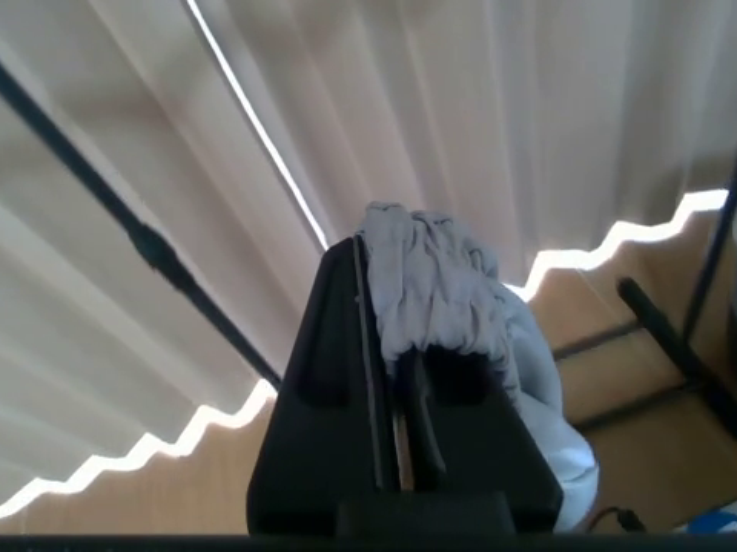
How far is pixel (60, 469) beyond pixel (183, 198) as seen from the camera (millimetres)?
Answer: around 466 mm
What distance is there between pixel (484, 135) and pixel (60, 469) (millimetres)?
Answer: around 1317 mm
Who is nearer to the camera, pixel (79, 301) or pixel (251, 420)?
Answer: pixel (79, 301)
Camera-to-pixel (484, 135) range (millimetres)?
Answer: around 895 mm
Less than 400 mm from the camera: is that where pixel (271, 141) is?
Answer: no
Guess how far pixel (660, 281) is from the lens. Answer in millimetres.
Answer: around 1200 mm
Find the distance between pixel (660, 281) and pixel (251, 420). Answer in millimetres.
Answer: around 1040 mm
